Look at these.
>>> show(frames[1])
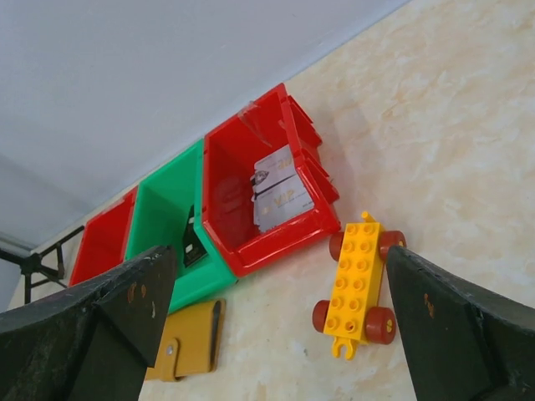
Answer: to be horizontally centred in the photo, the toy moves left.
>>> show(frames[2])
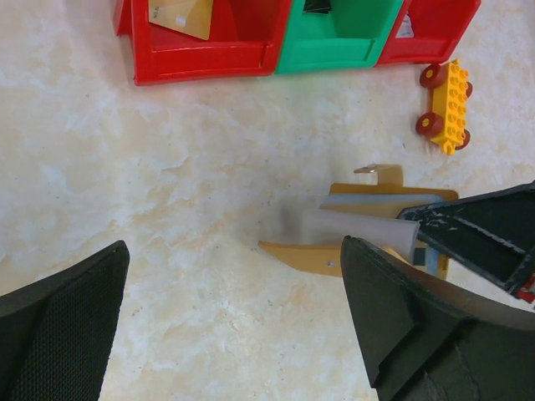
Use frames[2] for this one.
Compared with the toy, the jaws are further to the left in the image.
